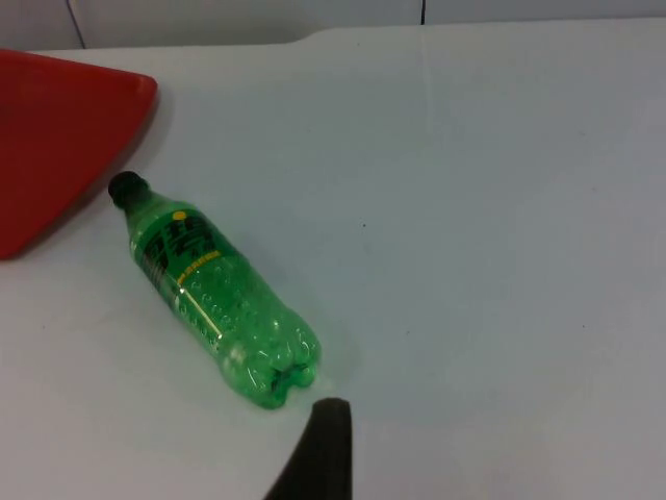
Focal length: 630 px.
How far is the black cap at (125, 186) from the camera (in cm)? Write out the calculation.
True span ≈ 2.8 cm
Edge pixels: (112, 197), (139, 176)
Apparent span = √((139 − 112)² + (197 − 176)²) = 34 px
Depth = focal length × true span ÷ apparent span = 630 × 2.8 ÷ 34 = 51.9 cm
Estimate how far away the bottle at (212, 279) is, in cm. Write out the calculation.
True span ≈ 6.3 cm
Edge pixels: (172, 310), (244, 256)
Apparent span = √((244 − 172)² + (310 − 256)²) = 90 px
Depth = focal length × true span ÷ apparent span = 630 × 6.3 ÷ 90 = 44.1 cm
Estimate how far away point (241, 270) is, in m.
0.443
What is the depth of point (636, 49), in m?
0.673
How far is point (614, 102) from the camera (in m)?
0.618
